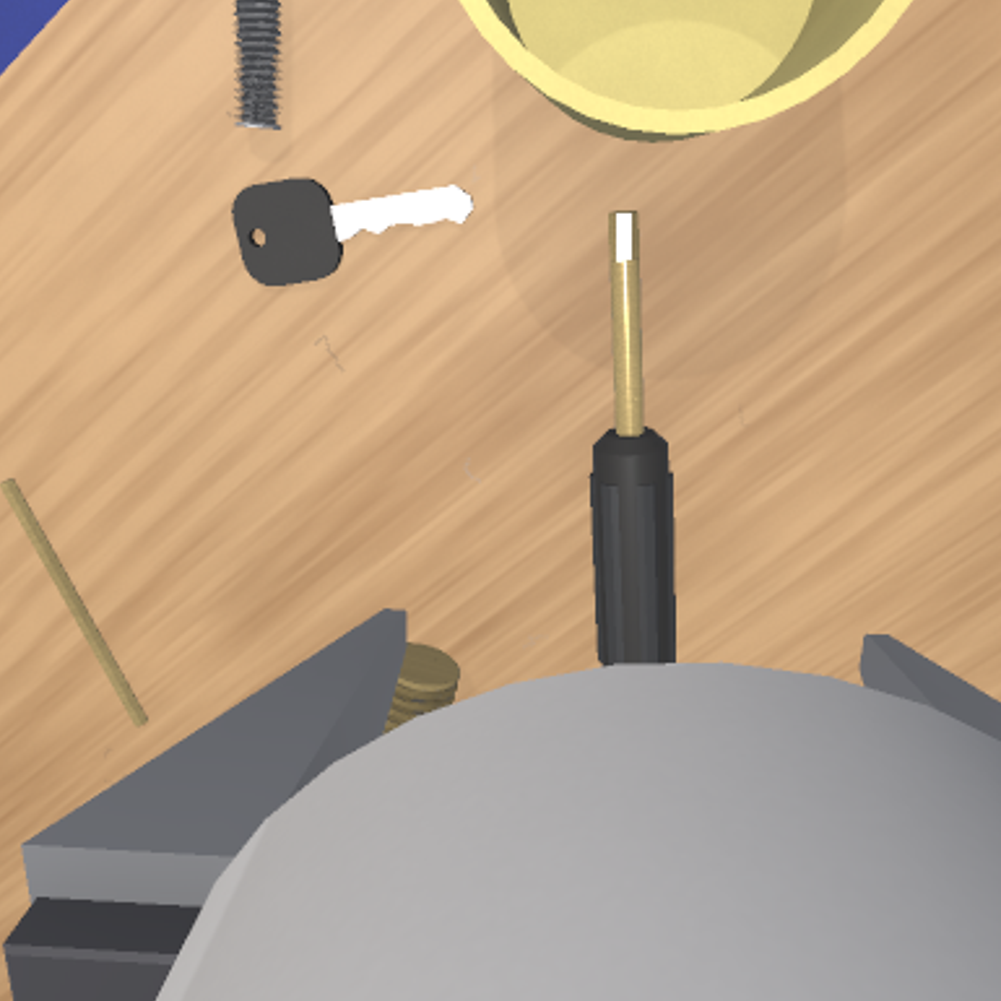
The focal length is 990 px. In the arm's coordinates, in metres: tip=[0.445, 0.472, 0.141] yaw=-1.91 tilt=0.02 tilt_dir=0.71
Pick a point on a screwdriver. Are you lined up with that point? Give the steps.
Screwdriver: at (630, 490)
Spot straight below the gripper: (626, 484)
Offset right in the picture ≈ 0.001 m
Offset up in the picture ≈ -0.002 m
Picture right, in the arm's axes = (cos(yaw), sin(yaw)) = (cos(-1.91), sin(-1.91)) = (-0.333, -0.943)
Picture up, in the arm's axes = (-sin(yaw), cos(yaw)) = (0.943, -0.333)
Move = offset right * picture right + offset up * picture up = 0.001 * (-0.333, -0.943) + (-0.002) * (0.943, -0.333) = (-0.002, 0.000) m
Goal = tip + move = (0.445, 0.472) + (-0.002, 0.000) = (0.443, 0.472) m
Distance to move = sqrt((-0.002)^2 + 0.000^2) = 0.002 m
Lined up (within 0.02 m)? 0.002 < 0.02, so yes
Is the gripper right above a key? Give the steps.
Key: at (323, 224)
Spot straight below the gripper: (626, 484)
Offset right in the picture ≈ -0.071 m
Offset up in the picture ≈ 0.051 m
Picture right, in the arm's axes = (cos(yaw), sin(yaw)) = (cos(-1.91), sin(-1.91)) = (-0.333, -0.943)
Picture up, in the arm's axes = (-sin(yaw), cos(yaw)) = (0.943, -0.333)
Move = offset right * picture right + offset up * picture up = -0.071 * (-0.333, -0.943) + 0.051 * (0.943, -0.333) = (0.072, 0.050) m
Goal = tip + move = (0.445, 0.472) + (0.072, 0.050) = (0.517, 0.522) m
Distance to move = sqrt(0.072^2 + 0.050^2) = 0.088 m
Lined up (within 0.02 m)? 0.088 >= 0.02, so no
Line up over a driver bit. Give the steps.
Driver bit: at (74, 601)
Spot straight below the gripper: (626, 484)
Offset right in the picture ≈ -0.139 m
Offset up in the picture ≈ -0.046 m
Picture right, in the arm's axes = (cos(yaw), sin(yaw)) = (cos(-1.91), sin(-1.91)) = (-0.333, -0.943)
Picture up, in the arm's axes = (-sin(yaw), cos(yaw)) = (0.943, -0.333)
Move = offset right * picture right + offset up * picture up = -0.139 * (-0.333, -0.943) + (-0.046) * (0.943, -0.333) = (0.003, 0.146) m
Goal = tip + move = (0.445, 0.472) + (0.003, 0.146) = (0.448, 0.618) m
Distance to move = sqrt(0.003^2 + 0.146^2) = 0.146 m
Already lined up (within 0.02 m)? 0.146 >= 0.02, so no
